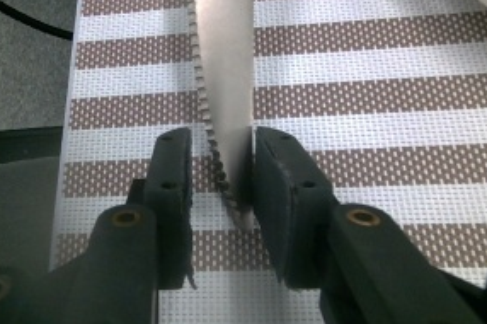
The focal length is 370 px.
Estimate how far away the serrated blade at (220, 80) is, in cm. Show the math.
True span ≈ 1.5 cm
Edge pixels: (196, 80), (252, 80)
Span in pixels = 252 − 196 = 56 px
Depth = focal length × true span / span in pixels = 370 × 1.5 / 56 = 9.9 cm
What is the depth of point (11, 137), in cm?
34.0
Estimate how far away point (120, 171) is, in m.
0.118
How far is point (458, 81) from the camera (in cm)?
11.5
